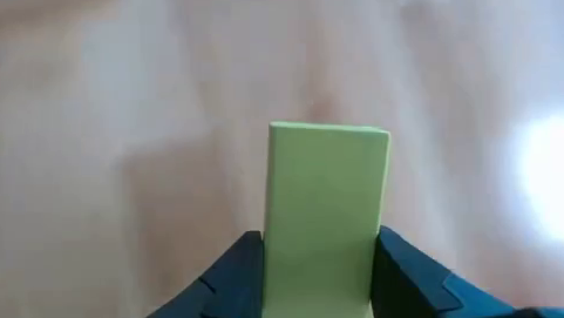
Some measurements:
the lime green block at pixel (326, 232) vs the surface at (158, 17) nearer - The lime green block at pixel (326, 232).
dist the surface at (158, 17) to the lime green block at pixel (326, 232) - 4 inches.
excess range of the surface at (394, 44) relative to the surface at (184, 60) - 1 inch.
